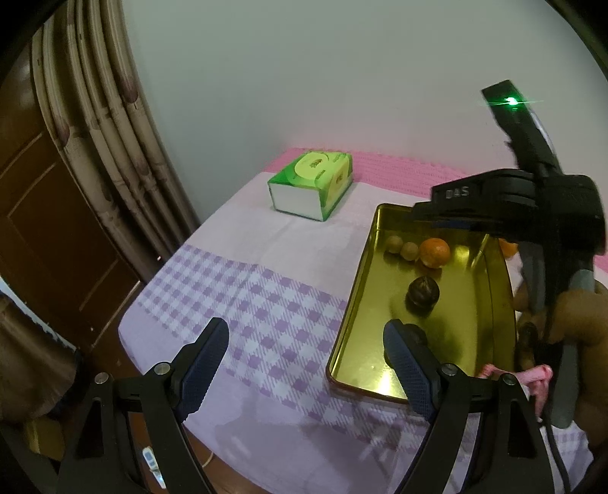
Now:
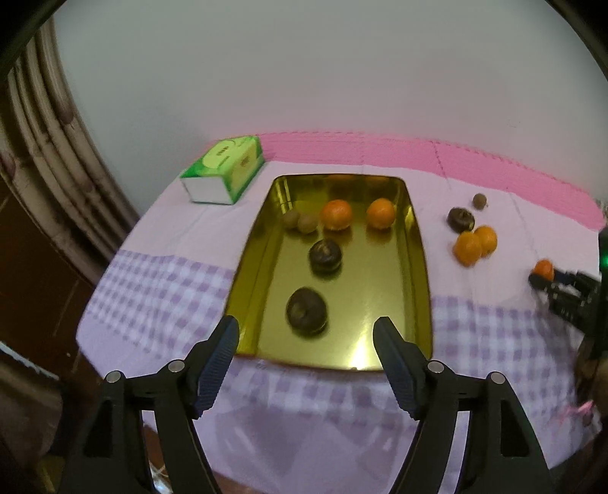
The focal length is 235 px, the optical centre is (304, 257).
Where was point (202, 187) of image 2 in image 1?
[291, 197]
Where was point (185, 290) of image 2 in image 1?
[272, 306]
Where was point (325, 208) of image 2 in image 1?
[425, 244]
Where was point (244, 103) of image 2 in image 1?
[331, 116]
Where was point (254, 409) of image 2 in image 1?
[344, 439]
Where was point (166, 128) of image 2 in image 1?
[240, 125]
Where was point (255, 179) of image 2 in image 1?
[345, 199]
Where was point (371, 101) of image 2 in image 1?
[457, 138]
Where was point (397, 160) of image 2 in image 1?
hidden
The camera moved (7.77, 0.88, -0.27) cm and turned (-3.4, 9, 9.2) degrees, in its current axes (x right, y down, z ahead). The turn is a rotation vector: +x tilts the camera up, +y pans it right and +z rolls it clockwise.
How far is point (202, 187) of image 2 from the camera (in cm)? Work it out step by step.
Match in image 1: (291, 197)
Lens distortion: too large to triangulate
Depth ~ 35.0 cm
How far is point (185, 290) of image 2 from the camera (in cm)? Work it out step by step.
Match in image 1: (272, 306)
Lens distortion: too large to triangulate
Depth ~ 26.3 cm
